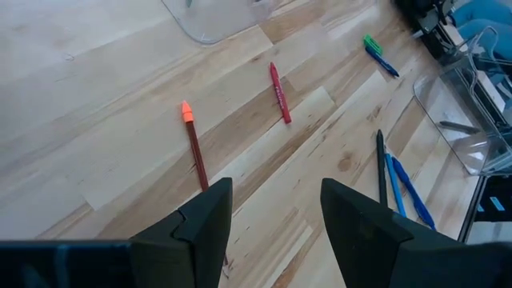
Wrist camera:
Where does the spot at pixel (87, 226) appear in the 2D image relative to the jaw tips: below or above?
Below.
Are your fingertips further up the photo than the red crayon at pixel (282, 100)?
Nope.
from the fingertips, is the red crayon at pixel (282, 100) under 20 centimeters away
Nope.
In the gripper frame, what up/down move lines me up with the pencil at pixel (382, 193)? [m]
Down: 0.145 meters.
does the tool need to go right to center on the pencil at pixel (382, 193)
Yep.
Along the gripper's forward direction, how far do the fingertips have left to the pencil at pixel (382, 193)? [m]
About 0.248 meters.
